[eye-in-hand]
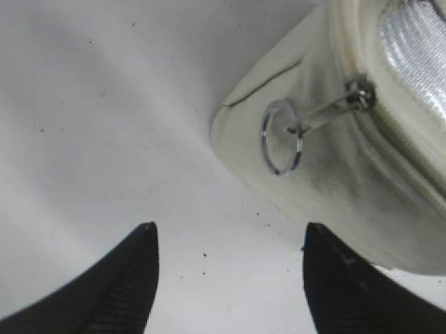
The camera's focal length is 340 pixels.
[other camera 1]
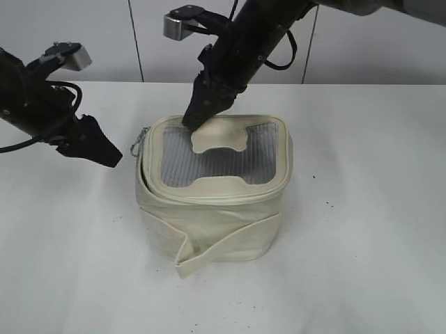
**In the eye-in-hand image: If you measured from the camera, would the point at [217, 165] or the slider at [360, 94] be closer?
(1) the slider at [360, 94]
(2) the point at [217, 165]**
1

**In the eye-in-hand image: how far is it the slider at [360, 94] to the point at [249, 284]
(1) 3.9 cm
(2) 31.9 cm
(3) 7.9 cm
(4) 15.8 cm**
4

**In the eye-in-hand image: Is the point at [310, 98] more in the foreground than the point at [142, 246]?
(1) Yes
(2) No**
2

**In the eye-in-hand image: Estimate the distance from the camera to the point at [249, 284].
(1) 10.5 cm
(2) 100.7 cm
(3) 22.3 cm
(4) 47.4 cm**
3

